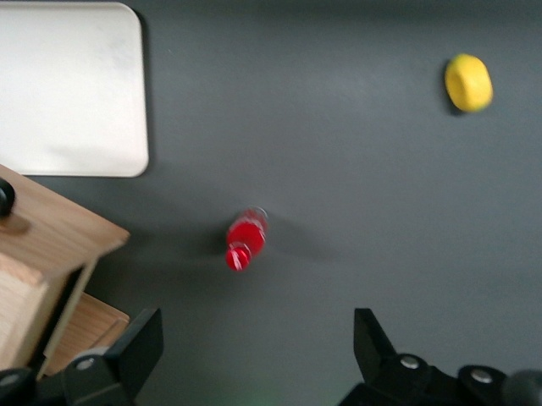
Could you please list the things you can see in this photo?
I can see a small red bottle, a yellow lemon-like object, a flat white tray or board, a wooden box-like item with a black knob, and black gripper fingers.
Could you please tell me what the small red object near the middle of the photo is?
It is a small bottle with a red cap.
which of the point at x=65, y=96 and the point at x=159, y=329 does the camera see from farther away
The point at x=65, y=96.
Can you tell how far the small red bottle at x=246, y=239 is from the camera?
16.6 inches.
In this picture, how far from the camera is the point at x=295, y=348?
24.2 inches.
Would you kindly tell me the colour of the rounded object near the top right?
It is yellow.
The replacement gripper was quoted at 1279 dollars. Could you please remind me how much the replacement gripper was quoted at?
1279 dollars.
